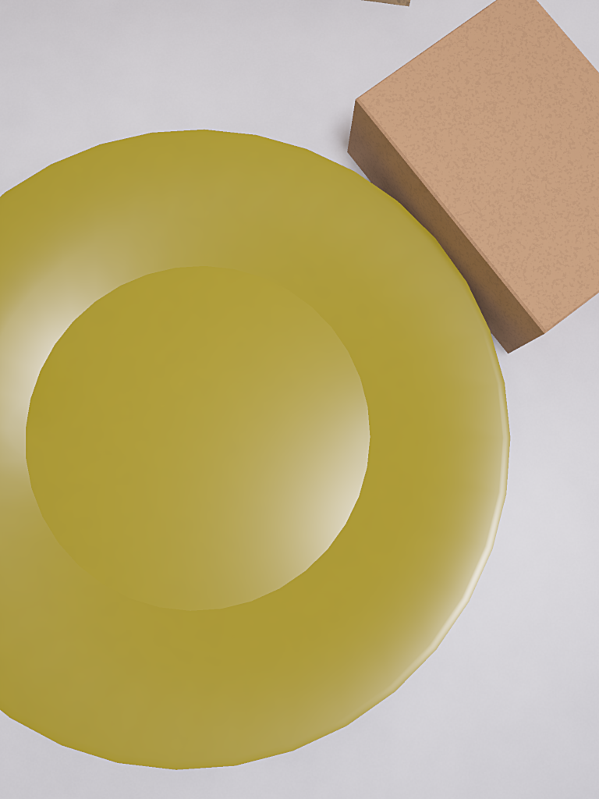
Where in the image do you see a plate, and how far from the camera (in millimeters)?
(231,449), 241 millimeters

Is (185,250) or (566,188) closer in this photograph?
(566,188)

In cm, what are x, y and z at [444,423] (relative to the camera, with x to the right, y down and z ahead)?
(5.6, 0.9, 23.3)

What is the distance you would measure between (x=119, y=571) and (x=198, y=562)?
31 mm

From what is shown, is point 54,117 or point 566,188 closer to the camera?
point 566,188

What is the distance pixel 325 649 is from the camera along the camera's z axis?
0.734ft

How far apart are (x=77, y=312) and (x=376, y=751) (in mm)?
208

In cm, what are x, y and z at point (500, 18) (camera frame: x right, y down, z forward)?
(7.4, -14.1, 22.4)

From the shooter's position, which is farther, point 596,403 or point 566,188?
point 596,403

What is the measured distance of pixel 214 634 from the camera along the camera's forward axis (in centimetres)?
23.0

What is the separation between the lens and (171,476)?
239 millimetres

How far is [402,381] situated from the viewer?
0.783 ft

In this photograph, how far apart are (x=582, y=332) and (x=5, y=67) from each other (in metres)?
0.271

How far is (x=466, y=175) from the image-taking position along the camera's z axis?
0.217 m

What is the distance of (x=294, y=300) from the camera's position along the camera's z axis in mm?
248

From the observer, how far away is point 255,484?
9.41 inches

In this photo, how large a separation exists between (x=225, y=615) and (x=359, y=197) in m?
0.170

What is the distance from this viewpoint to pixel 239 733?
21.6cm
